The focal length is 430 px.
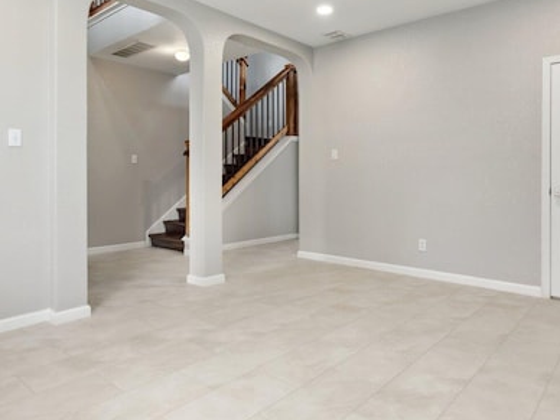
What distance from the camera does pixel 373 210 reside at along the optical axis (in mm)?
4932

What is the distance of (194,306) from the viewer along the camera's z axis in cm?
353

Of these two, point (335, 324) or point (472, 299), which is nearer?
point (335, 324)

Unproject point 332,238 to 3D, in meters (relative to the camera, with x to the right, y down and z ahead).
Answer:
(0.63, 0.33, 5.31)

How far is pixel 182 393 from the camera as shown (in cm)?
214

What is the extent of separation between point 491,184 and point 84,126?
357 centimetres

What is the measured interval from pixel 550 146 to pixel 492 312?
1.51m

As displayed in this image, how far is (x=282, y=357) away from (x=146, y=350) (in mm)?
820

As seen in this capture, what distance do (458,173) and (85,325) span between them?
3.53 metres

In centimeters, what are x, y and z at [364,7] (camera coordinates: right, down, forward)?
(81, -194, 402)

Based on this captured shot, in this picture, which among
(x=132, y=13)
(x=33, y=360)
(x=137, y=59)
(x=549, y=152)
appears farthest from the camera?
(x=137, y=59)

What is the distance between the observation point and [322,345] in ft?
9.04

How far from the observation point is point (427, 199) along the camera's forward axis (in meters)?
4.50

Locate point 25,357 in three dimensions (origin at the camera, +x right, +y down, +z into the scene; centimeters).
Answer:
(-148, 85, 253)

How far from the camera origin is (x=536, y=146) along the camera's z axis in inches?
150

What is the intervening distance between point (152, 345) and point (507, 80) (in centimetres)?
369

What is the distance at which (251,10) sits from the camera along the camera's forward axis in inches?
160

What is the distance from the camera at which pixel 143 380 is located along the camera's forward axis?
226cm

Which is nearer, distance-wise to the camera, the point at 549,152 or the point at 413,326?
the point at 413,326

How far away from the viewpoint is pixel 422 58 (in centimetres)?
441

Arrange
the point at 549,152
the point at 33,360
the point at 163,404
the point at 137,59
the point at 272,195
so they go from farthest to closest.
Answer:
the point at 272,195 → the point at 137,59 → the point at 549,152 → the point at 33,360 → the point at 163,404

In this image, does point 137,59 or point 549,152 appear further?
point 137,59

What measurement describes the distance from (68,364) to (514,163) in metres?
3.82
